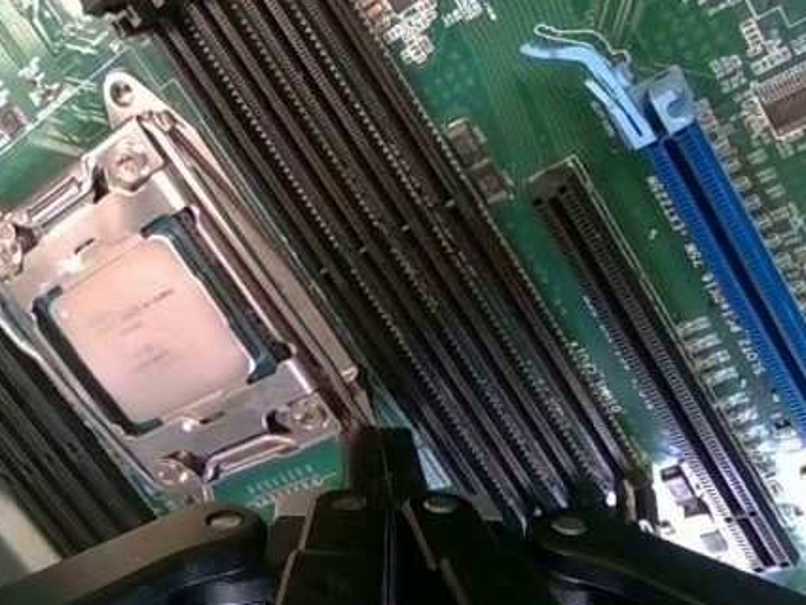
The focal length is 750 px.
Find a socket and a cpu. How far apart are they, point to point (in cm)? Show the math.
Socket: pixel (211, 429), depth ~ 18.1 cm
Cpu: pixel (154, 329), depth ~ 17.2 cm
Difference across the image ~ 2.8 cm
Depth difference = 18.1 - 17.2 = 0.9 cm
Straight-line distance = sqrt(difference across the image**2 + depth difference**2) = sqrt(2.8**2 + 0.9**2) = 2.9 cm
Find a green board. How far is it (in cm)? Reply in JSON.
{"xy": [567, 10], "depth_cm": 12.7}
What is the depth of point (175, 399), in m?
0.179
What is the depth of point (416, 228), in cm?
14.6
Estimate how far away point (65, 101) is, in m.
0.166
